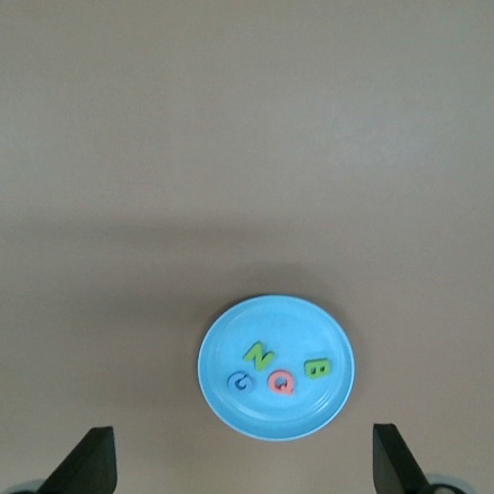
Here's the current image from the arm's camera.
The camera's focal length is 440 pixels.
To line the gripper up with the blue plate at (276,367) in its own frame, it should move 1.9 cm to the right and 11.0 cm down.
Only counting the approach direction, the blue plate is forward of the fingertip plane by 39.7 cm.
